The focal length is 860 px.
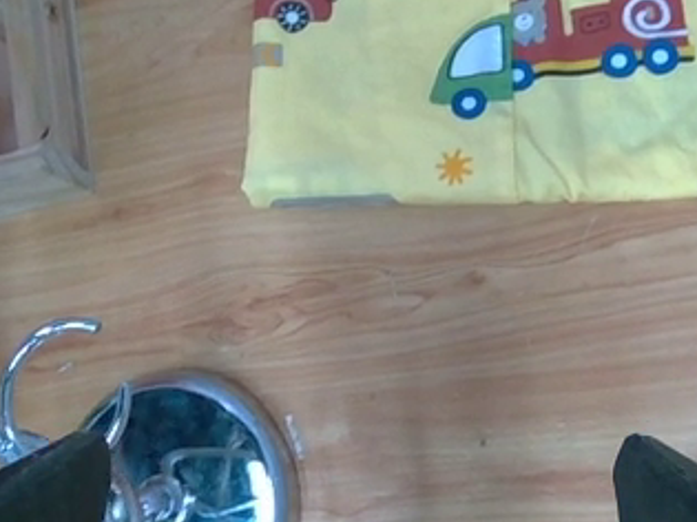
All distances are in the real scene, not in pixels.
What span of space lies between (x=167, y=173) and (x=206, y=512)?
0.207m

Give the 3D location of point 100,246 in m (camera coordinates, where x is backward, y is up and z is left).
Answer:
(-0.547, 0.008, 0.153)

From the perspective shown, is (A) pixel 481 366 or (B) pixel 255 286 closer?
(A) pixel 481 366

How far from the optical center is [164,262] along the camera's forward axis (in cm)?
53.3

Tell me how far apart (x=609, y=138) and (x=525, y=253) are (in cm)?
7.4

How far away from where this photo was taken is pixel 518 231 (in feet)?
1.549

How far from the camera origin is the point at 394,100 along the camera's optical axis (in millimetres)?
489

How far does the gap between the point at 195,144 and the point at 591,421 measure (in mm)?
286

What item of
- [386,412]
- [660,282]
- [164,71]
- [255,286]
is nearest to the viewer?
[660,282]

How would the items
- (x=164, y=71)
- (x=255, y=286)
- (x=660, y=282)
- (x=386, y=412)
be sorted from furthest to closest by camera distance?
(x=164, y=71) > (x=255, y=286) > (x=386, y=412) > (x=660, y=282)

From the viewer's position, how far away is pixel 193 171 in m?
0.537

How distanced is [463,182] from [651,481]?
34.9 centimetres

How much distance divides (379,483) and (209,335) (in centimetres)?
13.5

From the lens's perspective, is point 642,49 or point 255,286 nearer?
point 642,49

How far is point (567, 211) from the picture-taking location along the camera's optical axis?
1.529ft

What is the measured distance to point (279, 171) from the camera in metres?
0.498

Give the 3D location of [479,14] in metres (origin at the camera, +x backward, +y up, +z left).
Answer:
(-0.488, 0.136, -0.073)

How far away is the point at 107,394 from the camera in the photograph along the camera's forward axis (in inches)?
20.80

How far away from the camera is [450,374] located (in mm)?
470

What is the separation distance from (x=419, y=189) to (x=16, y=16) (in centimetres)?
26.0

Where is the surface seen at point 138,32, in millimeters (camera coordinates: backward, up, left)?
(-565, 143, 131)

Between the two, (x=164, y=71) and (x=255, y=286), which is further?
(x=164, y=71)

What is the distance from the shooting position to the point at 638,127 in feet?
1.487
